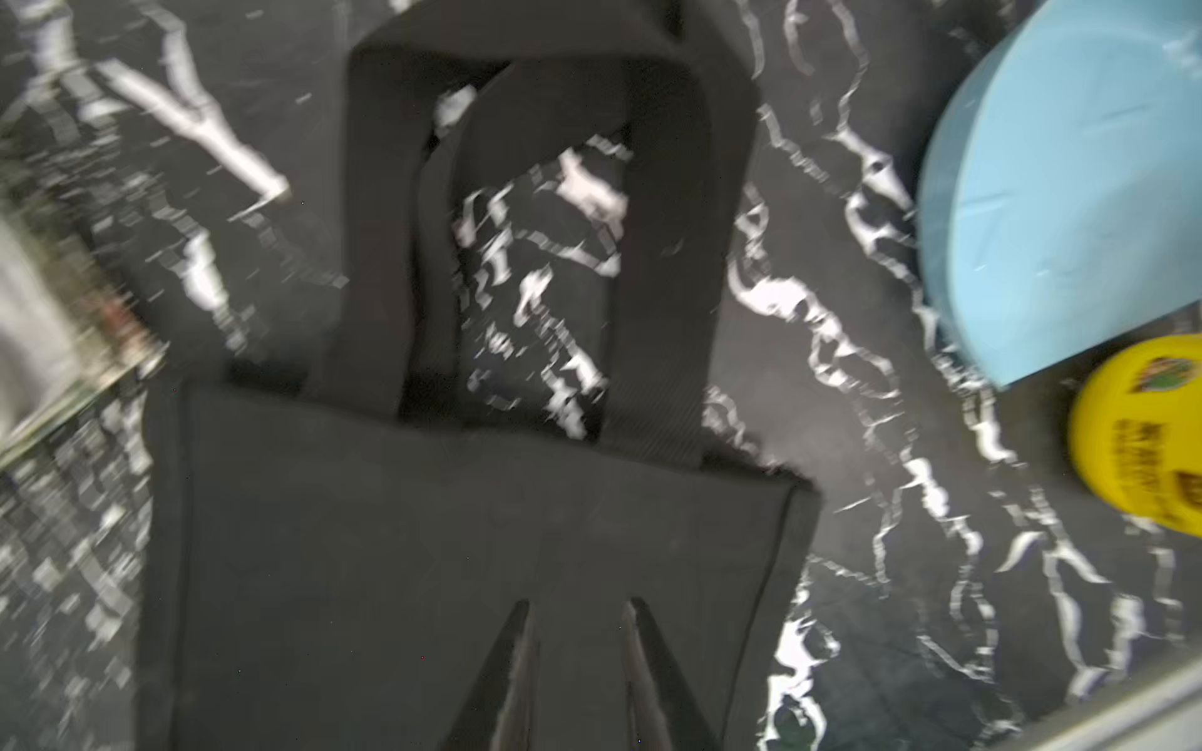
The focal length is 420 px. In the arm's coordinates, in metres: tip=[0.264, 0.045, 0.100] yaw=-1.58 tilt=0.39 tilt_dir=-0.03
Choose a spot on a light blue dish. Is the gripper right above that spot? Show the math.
Light blue dish: at (1067, 196)
Where the gripper would land: (584, 490)
Error right in the image ≈ 0.200 m
Error up in the image ≈ 0.117 m
Image right, in the arm's axes = (cos(yaw), sin(yaw)) = (cos(-1.58), sin(-1.58)) = (-0.009, -1.000)
Image up, in the arm's axes = (-sin(yaw), cos(yaw)) = (1.000, -0.009)
Move = error right × image right + error up × image up = 0.200 × (-0.009, -1.000) + 0.117 × (1.000, -0.009) = (0.115, -0.201) m
Goal = tip + move = (0.264, 0.045) + (0.115, -0.201) = (0.379, -0.156) m
Length of the move = √(0.115² + (-0.201)²) = 0.232 m
Lined up (within 0.02 m)? 0.232 ≥ 0.02, so no
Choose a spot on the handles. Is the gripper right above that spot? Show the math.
Handles: at (665, 261)
Where the gripper would land: (584, 490)
Error right in the image ≈ 0.033 m
Error up in the image ≈ 0.091 m
Image right, in the arm's axes = (cos(yaw), sin(yaw)) = (cos(-1.58), sin(-1.58)) = (-0.009, -1.000)
Image up, in the arm's axes = (-sin(yaw), cos(yaw)) = (1.000, -0.009)
Move = error right × image right + error up × image up = 0.033 × (-0.009, -1.000) + 0.091 × (1.000, -0.009) = (0.091, -0.034) m
Goal = tip + move = (0.264, 0.045) + (0.091, -0.034) = (0.355, 0.011) m
Length of the move = √(0.091² + (-0.034)²) = 0.097 m
Lined up (within 0.02 m)? 0.097 ≥ 0.02, so no
